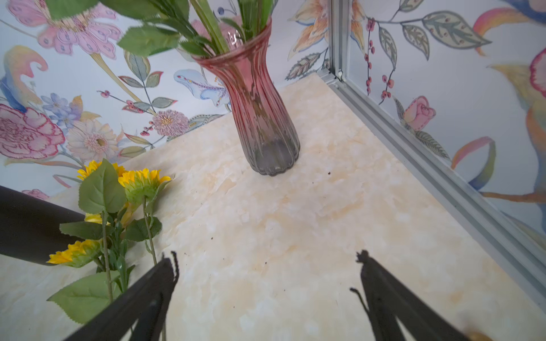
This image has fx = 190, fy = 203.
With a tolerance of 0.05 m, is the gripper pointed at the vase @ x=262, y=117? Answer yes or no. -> Yes.
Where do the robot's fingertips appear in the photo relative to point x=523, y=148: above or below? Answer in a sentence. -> The robot's fingertips appear below point x=523, y=148 in the photo.
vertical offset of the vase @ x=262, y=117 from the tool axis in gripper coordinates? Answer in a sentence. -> The gripper's vertical error to the vase @ x=262, y=117, expressed in its own frame, is 0.9 in up.
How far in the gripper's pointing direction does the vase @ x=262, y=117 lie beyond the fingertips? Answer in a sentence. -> The fingertips would draw even with the vase @ x=262, y=117 after a forward move of 8.0 in.
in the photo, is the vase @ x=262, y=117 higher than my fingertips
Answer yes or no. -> Yes.
